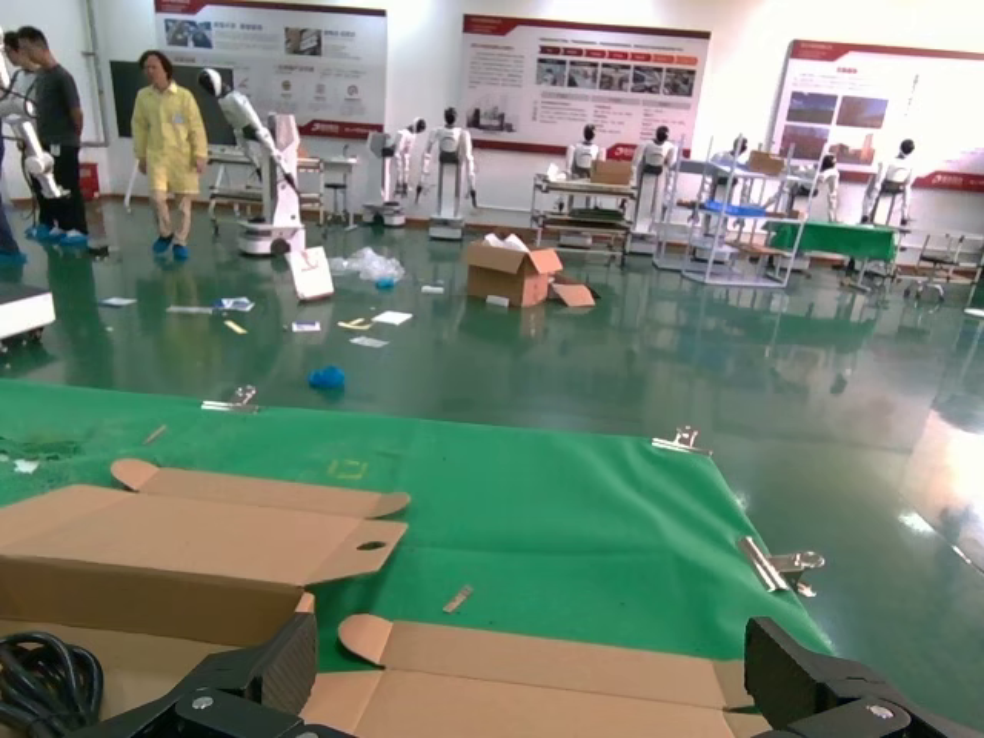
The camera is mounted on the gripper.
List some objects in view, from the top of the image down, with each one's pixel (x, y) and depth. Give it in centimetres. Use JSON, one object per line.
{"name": "wall poster board", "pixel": [325, 66], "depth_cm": 709.3}
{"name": "wall poster board", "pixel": [531, 85], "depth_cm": 694.9}
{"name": "wall poster board", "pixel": [858, 102], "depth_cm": 635.2}
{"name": "white humanoid robot", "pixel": [274, 149], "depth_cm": 522.9}
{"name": "white humanoid robot", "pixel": [455, 157], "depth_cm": 711.4}
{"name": "white humanoid robot", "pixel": [654, 160], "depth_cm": 691.3}
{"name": "open brown cardboard box", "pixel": [603, 171], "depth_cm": 696.7}
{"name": "white humanoid robot", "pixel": [894, 177], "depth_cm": 644.0}
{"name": "white humanoid robot", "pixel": [383, 202], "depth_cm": 741.4}
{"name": "green covered table", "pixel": [846, 240], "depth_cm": 618.4}
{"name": "clear plastic bag", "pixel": [366, 263], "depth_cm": 504.2}
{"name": "cardboard box with trash", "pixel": [508, 269], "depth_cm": 435.1}
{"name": "white humanoid robot", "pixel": [25, 311], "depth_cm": 277.3}
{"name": "silver metal clip", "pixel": [242, 398], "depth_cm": 83.0}
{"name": "silver metal clip", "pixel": [684, 438], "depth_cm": 82.1}
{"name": "green covered table", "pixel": [623, 541], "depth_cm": 57.7}
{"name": "open brown cardboard box", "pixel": [185, 568], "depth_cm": 42.1}
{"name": "silver metal clip", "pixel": [778, 572], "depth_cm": 54.5}
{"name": "open brown cardboard box", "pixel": [434, 681], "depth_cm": 40.4}
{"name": "black coiled cable", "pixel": [49, 688], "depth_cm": 37.0}

